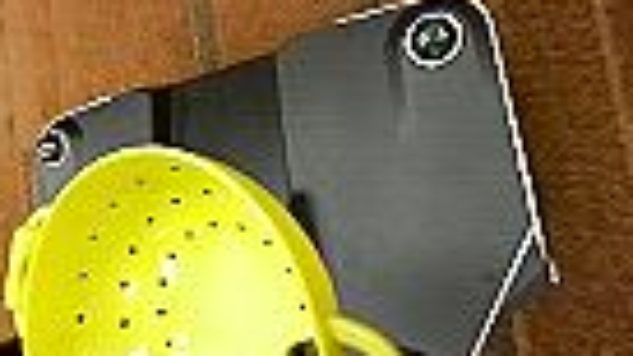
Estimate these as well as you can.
Roughly how much farther back than the yellow-green bowl at (x=168, y=284) is the spot at (x=34, y=16)? (in centimeters) Reply in plain English.
Answer:
The difference in camera distance, the spot at (x=34, y=16) minus the yellow-green bowl at (x=168, y=284), is 82.7 cm.
Figure out whether the spot at (x=367, y=339) or the spot at (x=358, y=265) is nearer the camera. Reply in plain English.
Answer:
Comparing how far the spot at (x=358, y=265) and the spot at (x=367, y=339) are from the camera, the nearer is the spot at (x=367, y=339).
How far does the camera sit from the spot at (x=612, y=141)? (in centimeters) Reply in plain English.
Answer:
The spot at (x=612, y=141) is at a depth of 64.2 cm.
Distance of the spot at (x=34, y=16) relative to the yellow-green bowl at (x=168, y=284)? (in centimeters) Reply in plain English.
Answer:
The yellow-green bowl at (x=168, y=284) and the spot at (x=34, y=16) sit about 114.0 cm from each other.
Now find how far the spot at (x=612, y=141) is from the spot at (x=367, y=339). (in centimeters) Reply in plain English.
Answer:
Between the spot at (x=367, y=339) and the spot at (x=612, y=141), the distance is 67.9 cm.
Which is farther away in this picture, the spot at (x=2, y=104) or the spot at (x=505, y=228)? Reply in plain English.
Answer:
Of the spot at (x=2, y=104) and the spot at (x=505, y=228), the one with the larger depth is the spot at (x=2, y=104).
What's the z-distance of the spot at (x=20, y=57) from the camera? (in centimeters) Reply in plain English.
Answer:
The spot at (x=20, y=57) lies at roughly 100.9 cm from the camera.
Can you estimate how far the spot at (x=2, y=104) is from the spot at (x=358, y=265)? (in centimeters) Reply in plain English.
Answer:
The vector from the spot at (x=358, y=265) to the spot at (x=2, y=104) has a length of 108.0 cm.
